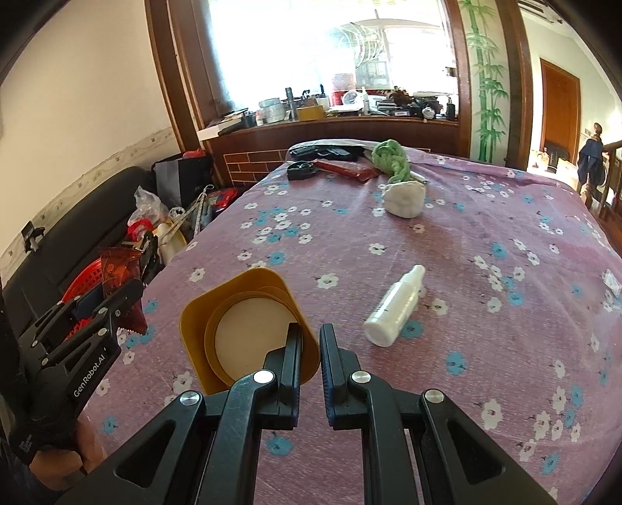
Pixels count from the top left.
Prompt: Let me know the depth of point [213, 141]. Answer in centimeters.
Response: Roughly 106.7 centimeters from the viewpoint.

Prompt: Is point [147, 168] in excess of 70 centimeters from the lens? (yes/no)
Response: yes

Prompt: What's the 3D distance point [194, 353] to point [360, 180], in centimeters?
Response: Around 43.9 centimeters, point to point.

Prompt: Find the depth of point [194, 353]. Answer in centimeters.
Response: 10.3 centimeters.

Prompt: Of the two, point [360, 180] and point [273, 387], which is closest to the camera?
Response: Point [273, 387] sits closer.

